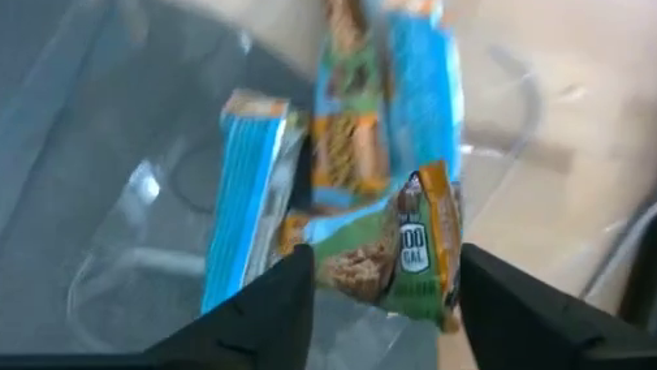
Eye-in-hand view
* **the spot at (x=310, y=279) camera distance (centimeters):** 9.4
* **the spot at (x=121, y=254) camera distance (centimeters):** 20.4
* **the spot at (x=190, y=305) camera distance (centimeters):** 20.7
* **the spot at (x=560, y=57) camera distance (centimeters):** 19.9
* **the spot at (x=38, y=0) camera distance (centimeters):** 19.3
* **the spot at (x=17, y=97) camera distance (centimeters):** 19.6
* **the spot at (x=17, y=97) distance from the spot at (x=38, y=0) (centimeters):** 4.3
